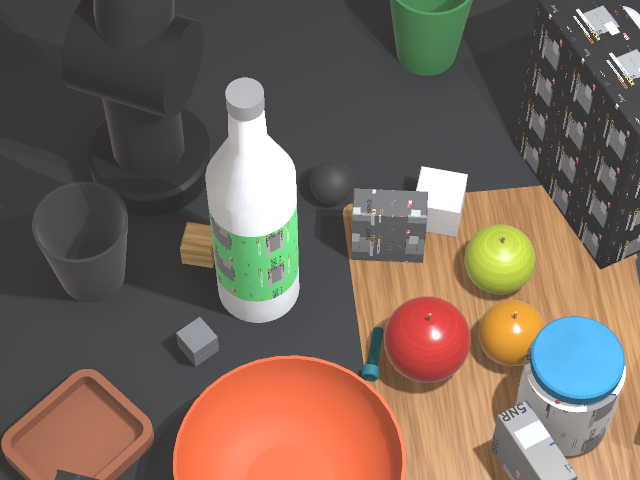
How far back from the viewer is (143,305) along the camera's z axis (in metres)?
1.497

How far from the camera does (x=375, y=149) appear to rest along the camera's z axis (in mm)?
1589

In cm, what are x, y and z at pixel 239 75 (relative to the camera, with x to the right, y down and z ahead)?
(-8.2, -16.8, 163.9)

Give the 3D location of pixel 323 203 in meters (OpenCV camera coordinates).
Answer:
(0.003, -0.035, 1.556)

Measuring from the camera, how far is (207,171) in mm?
1346

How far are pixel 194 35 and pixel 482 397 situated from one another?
0.412m

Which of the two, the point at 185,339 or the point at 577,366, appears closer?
the point at 577,366

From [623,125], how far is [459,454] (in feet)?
1.052

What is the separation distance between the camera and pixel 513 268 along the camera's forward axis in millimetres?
1456

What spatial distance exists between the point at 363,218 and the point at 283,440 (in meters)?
0.213

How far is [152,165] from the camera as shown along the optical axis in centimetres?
151.6

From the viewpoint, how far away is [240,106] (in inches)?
48.99

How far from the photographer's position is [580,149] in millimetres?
1447

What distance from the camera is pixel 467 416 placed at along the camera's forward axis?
143.5cm

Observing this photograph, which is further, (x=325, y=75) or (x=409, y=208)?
(x=325, y=75)

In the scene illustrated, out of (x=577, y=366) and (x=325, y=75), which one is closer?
(x=577, y=366)

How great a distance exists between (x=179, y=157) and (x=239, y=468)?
315 mm
